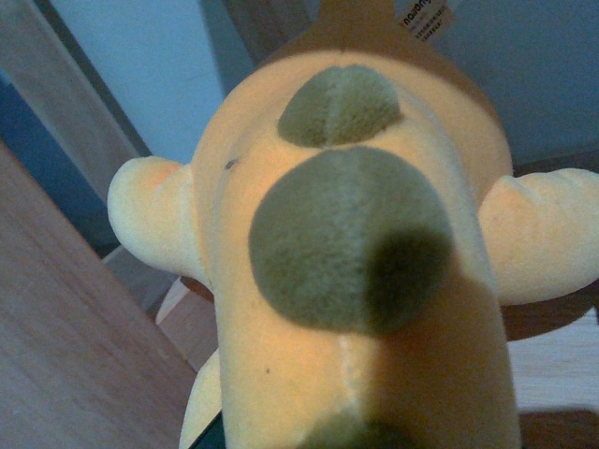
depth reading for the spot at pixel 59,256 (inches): 5.3
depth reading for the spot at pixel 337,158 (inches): 2.2
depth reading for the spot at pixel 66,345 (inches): 5.2
